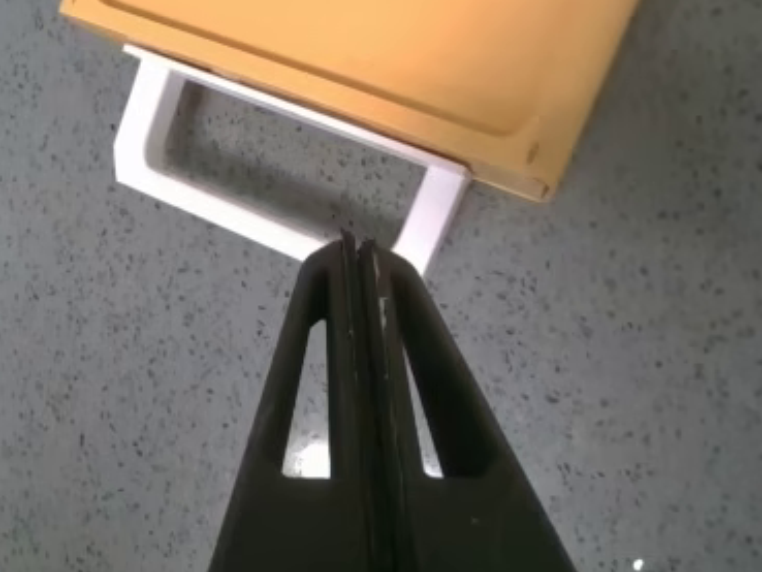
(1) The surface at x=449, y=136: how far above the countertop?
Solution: 3.0 inches
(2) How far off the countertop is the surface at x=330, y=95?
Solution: 3.0 inches
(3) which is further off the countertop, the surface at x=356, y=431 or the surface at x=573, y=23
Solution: the surface at x=356, y=431
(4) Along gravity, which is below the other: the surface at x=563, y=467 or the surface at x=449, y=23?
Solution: the surface at x=563, y=467
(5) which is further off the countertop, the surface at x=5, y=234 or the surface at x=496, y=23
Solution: the surface at x=496, y=23
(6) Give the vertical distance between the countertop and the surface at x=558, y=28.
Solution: 2.9 inches
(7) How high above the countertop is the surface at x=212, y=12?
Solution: 2.9 inches
